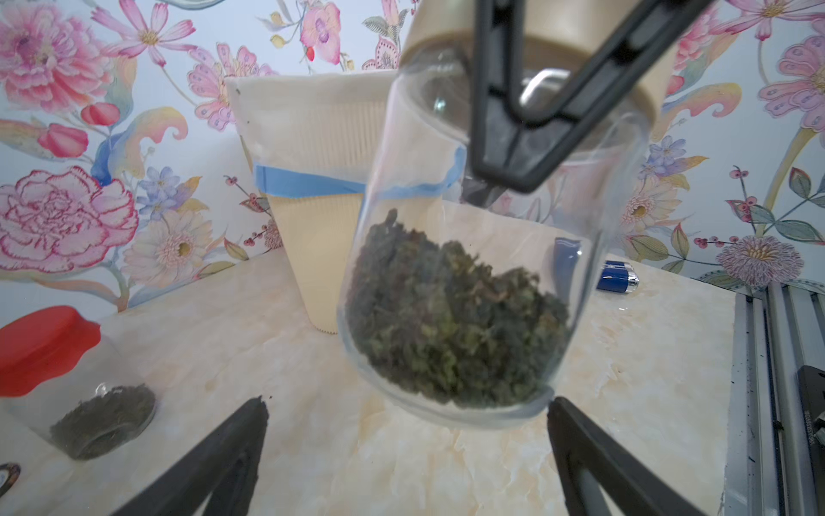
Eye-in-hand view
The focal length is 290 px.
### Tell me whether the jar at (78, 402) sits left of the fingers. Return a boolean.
true

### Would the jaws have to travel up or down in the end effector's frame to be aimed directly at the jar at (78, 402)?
down

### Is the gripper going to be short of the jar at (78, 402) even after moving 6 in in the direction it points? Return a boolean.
false

